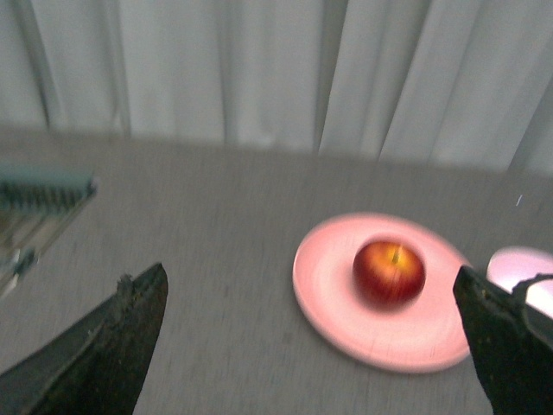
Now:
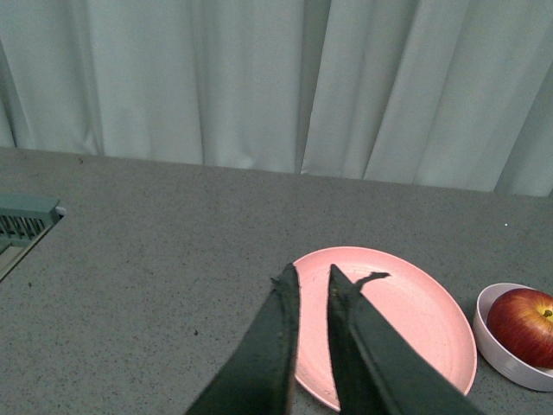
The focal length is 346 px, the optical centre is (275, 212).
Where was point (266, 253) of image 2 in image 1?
[288, 223]
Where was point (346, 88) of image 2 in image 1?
[364, 65]
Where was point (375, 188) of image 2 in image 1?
[391, 164]
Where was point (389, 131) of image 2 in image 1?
[405, 108]
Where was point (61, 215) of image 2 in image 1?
[95, 189]
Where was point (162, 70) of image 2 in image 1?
[187, 51]
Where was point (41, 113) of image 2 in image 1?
[72, 95]
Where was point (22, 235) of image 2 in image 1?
[58, 206]
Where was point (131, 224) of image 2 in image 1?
[161, 196]
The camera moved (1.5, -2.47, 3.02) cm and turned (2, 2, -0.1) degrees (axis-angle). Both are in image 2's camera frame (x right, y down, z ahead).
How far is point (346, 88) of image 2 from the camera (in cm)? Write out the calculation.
Same point in image 1: (364, 65)
Lens distortion: small
Corrected for the turn = (364, 65) rotated by (-2, -2, 0.1) degrees = (350, 80)
Shift in y = 80 - 88 = -8 px, too small to triangulate
Estimated depth ≈ 58.4 cm
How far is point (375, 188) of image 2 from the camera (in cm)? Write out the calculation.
Same point in image 1: (391, 164)
Lens distortion: small
Corrected for the turn = (391, 164) rotated by (-2, -2, 0.1) degrees = (377, 177)
Shift in y = 177 - 188 = -11 px
Pixels from centre = 177 - 212 = -35 px
Depth = (focal length × move down - pixels from centre × move ahead) / shift = (346 × (-2.47) - (-35) × 3.02) / (-11) = (-854.62 - (-105.7)) / (-11) = -748.92 / (-11) = 68.1 cm
